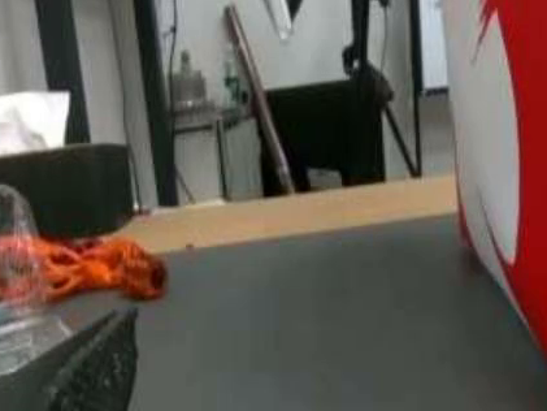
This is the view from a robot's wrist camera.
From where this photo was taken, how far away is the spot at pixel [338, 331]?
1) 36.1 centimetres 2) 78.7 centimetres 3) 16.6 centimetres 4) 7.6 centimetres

1) 36.1 centimetres

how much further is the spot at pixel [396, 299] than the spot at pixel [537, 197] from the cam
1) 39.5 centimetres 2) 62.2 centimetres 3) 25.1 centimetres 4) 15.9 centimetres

4) 15.9 centimetres

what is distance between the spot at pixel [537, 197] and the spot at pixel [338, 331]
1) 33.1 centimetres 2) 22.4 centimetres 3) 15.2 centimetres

3) 15.2 centimetres

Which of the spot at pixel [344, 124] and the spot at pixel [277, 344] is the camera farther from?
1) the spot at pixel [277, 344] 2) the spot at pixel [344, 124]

2) the spot at pixel [344, 124]

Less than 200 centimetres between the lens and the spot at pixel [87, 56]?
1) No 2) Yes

2) Yes

